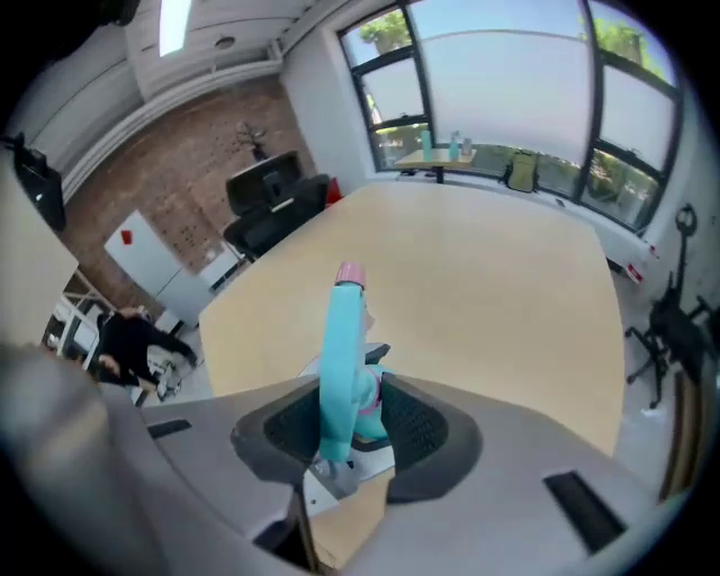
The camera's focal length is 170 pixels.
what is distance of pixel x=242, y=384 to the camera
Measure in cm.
About 28.1 cm

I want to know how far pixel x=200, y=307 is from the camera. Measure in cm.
About 175.4 cm

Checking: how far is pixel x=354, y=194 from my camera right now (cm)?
About 74.8 cm

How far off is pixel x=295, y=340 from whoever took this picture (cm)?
About 31.8 cm

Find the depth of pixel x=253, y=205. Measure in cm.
About 54.2 cm

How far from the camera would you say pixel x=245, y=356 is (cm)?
About 32.3 cm

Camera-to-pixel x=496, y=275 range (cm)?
About 28.3 cm

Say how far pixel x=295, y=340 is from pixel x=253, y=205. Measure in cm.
About 55.4 cm

